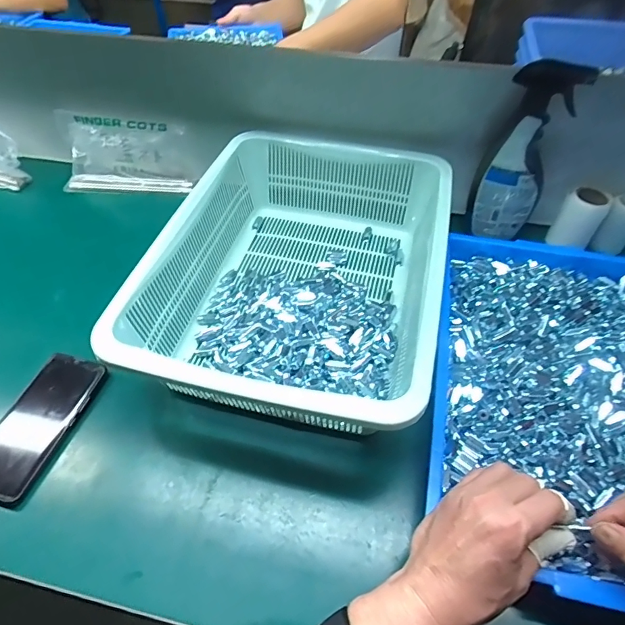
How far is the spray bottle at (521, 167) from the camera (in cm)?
59.6
